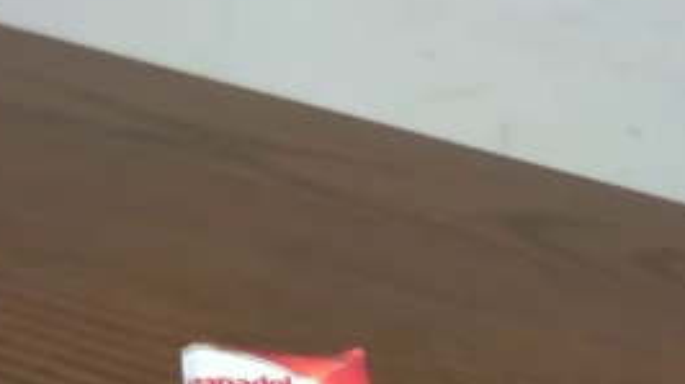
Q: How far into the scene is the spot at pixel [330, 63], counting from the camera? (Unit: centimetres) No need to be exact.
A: 63 centimetres
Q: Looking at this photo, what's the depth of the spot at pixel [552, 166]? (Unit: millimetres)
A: 606 millimetres
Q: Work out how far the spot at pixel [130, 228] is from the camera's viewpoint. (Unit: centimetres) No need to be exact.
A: 47 centimetres
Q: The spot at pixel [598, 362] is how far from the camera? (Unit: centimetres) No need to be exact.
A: 40 centimetres
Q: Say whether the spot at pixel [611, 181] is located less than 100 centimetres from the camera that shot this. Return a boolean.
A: true
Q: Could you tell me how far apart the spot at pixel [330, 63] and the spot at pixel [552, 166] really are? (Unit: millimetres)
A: 177 millimetres
